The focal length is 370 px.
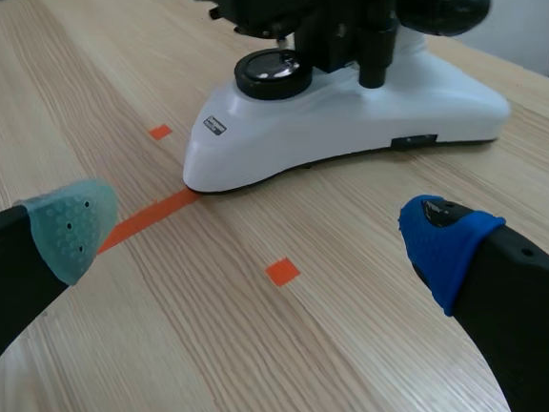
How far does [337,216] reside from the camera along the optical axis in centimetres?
30.8

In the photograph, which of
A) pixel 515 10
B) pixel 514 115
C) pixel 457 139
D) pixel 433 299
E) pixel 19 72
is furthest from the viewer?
pixel 515 10

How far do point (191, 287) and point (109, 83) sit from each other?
323mm

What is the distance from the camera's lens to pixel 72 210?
96 millimetres

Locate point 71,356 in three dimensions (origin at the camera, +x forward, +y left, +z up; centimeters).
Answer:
(24.9, 13.4, -9.9)

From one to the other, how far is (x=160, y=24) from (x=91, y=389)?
1.713 ft

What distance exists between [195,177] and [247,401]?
0.17m

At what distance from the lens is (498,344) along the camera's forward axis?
3.11 inches

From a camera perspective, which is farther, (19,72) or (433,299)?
(19,72)

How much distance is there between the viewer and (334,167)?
34.5 cm

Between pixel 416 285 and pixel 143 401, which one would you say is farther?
pixel 416 285

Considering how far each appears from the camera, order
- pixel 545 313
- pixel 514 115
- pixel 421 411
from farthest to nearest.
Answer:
1. pixel 514 115
2. pixel 421 411
3. pixel 545 313

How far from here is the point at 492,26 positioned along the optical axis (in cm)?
103.5

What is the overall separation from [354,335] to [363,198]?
0.393 ft

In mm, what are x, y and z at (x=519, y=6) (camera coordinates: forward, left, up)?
(976, -671, 546)

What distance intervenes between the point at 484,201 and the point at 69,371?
13.13 inches

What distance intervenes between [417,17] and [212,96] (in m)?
0.18

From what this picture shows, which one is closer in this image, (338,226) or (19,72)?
(338,226)

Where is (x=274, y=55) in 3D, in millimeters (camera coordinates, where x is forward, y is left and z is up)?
(309, 0, 126)

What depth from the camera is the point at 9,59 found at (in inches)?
20.81

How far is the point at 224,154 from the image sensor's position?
0.30 m

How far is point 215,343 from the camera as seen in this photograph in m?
0.25

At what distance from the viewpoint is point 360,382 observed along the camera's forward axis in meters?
0.23
